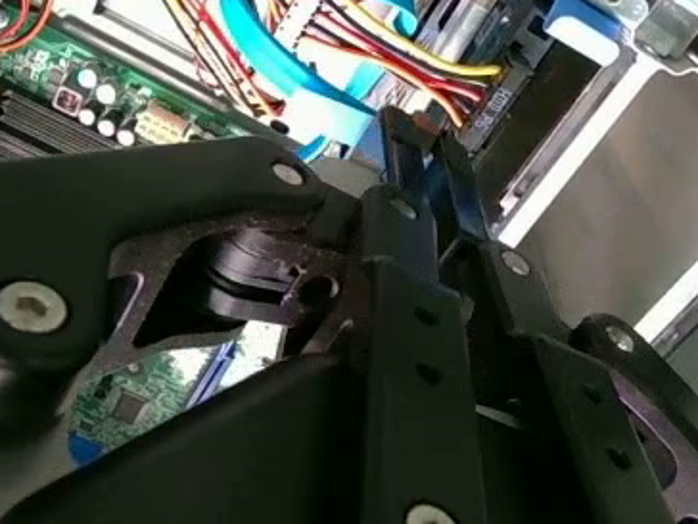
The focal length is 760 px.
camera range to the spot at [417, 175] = 146 mm.
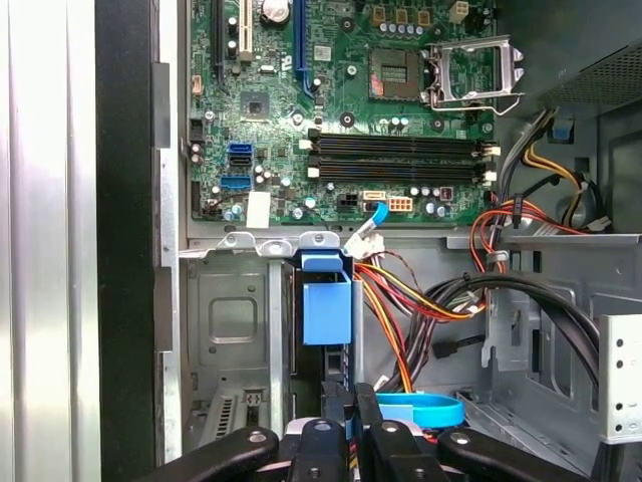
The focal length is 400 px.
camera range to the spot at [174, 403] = 150 mm.
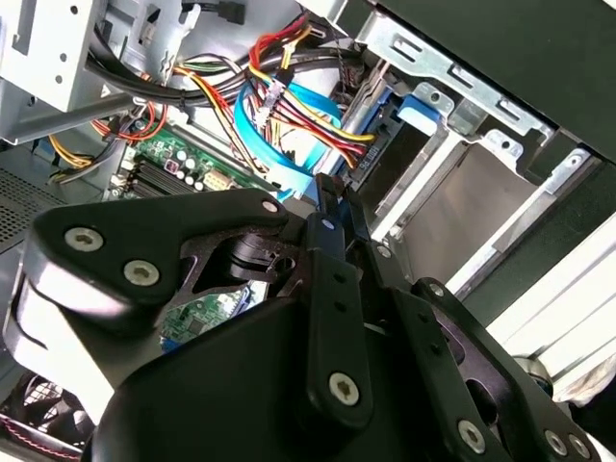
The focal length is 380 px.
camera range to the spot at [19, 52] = 160 mm.
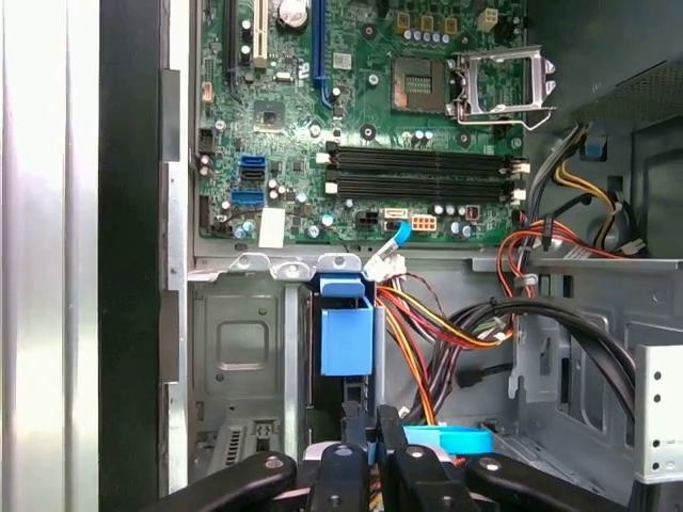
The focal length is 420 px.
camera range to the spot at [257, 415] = 311 mm.
